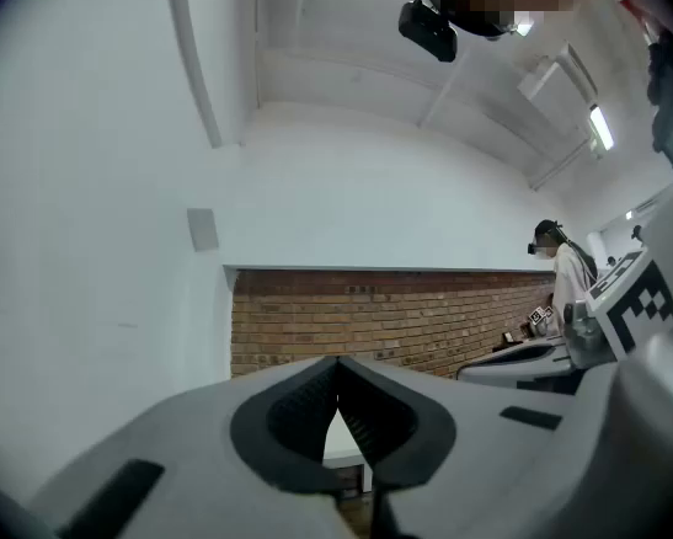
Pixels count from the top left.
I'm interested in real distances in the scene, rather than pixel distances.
direct distance the spot at pixel column 430, row 148–the spot at pixel column 388, row 137 - 0.5 m.
depth of the spot at pixel column 410, row 185 - 1.3 m.
the spot at pixel column 385, row 319 depth - 1.1 m.
the spot at pixel column 353, row 159 ↔ the spot at pixel column 379, row 353 distance - 1.4 m.
